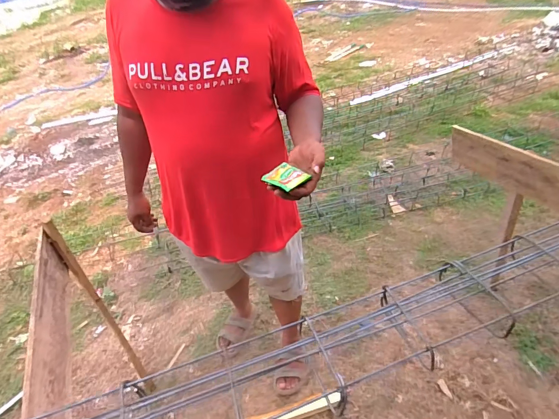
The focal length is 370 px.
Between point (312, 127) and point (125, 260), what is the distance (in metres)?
1.73

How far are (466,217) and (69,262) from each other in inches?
81.58

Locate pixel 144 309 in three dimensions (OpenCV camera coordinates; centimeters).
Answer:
(-70.6, 52.1, 195.0)

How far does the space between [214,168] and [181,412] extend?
3.636ft

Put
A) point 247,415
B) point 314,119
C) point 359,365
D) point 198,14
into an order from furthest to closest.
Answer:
1. point 359,365
2. point 247,415
3. point 314,119
4. point 198,14

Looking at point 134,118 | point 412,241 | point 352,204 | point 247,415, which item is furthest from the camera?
point 352,204

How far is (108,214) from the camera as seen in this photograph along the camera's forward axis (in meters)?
2.54

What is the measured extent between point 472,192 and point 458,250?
1.728 ft

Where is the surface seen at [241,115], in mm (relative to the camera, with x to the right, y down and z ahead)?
(-91, -227, 901)

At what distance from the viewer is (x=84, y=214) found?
2.59 meters

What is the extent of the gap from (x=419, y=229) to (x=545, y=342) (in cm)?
80.9

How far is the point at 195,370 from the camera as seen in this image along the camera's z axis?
5.283 ft

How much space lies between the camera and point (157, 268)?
6.991ft

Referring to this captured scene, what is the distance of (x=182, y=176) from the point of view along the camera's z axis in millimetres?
948

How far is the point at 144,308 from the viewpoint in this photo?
1959 millimetres

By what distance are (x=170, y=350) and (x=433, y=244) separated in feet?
4.83

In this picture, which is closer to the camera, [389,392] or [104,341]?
[389,392]

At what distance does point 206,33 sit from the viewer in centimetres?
81.5

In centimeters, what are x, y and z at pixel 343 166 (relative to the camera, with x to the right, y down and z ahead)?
(46.8, -31.5, 272.6)

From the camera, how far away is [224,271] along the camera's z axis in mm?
1308

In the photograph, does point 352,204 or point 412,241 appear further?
point 352,204

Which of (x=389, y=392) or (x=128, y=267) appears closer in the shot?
(x=389, y=392)

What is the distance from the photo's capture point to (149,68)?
845 millimetres
